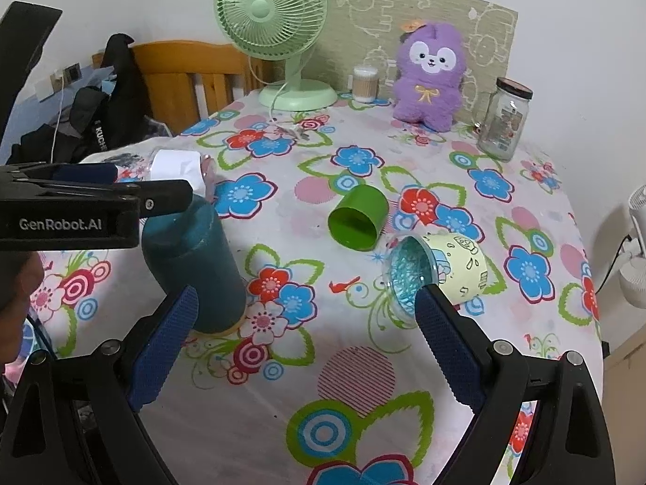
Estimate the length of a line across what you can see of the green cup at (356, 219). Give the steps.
Actual span ~ 6.7 cm
Edge pixels: (344, 245), (372, 186)
Apparent span = sqrt((372 - 344)**2 + (245 - 186)**2) = 65 px
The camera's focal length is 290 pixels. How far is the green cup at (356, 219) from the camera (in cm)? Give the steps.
Distance from the camera = focal length * actual span / apparent span = 290 * 6.7 / 65 = 29.9 cm
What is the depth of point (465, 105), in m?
0.537
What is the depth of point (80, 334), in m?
0.197
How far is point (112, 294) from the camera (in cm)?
23.7
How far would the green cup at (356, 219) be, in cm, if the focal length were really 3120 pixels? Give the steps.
Distance from the camera = focal length * actual span / apparent span = 3120 * 6.7 / 65 = 321.6 cm
